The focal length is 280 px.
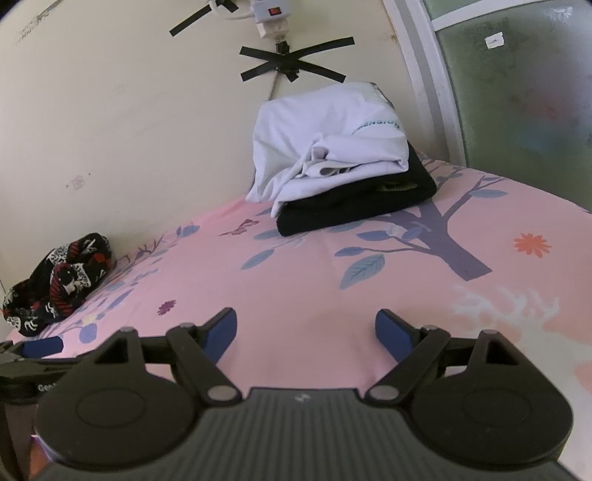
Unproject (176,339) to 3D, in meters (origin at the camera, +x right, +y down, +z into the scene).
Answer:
(-0.042, 0.031, 0.080)

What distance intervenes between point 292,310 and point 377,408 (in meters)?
0.153

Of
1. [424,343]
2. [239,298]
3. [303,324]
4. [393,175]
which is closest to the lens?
[424,343]

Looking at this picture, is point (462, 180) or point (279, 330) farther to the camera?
point (462, 180)

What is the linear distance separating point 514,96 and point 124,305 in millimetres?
647

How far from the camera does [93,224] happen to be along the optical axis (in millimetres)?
493

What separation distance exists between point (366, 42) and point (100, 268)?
2.340 ft

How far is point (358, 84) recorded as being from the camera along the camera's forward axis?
33.5 cm

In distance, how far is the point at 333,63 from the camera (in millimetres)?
457

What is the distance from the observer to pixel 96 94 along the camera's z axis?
383 millimetres

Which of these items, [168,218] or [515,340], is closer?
[515,340]

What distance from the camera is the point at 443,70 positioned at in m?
0.389

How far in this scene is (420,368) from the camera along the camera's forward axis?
0.066 metres

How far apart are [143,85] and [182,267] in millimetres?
378

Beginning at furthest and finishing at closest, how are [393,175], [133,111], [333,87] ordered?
1. [133,111]
2. [333,87]
3. [393,175]

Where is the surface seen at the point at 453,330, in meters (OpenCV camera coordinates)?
(0.084, 0.048, 0.135)

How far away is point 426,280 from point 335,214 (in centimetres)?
15.2

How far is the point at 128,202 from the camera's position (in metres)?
0.496

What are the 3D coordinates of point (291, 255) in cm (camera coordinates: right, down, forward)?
(-1.4, 0.9, 28.2)

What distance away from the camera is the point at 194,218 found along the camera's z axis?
0.539 m

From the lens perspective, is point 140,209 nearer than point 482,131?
No

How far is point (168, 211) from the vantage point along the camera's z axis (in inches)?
20.58

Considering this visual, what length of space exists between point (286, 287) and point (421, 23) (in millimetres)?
527
